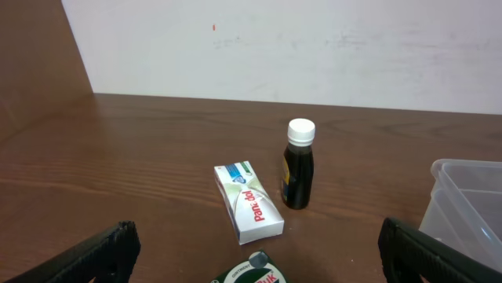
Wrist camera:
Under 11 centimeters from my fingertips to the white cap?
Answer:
No.
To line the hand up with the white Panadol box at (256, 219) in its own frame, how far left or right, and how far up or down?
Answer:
0.4 centimeters right, 12.3 centimeters down.
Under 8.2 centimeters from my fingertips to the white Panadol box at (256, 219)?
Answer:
No.
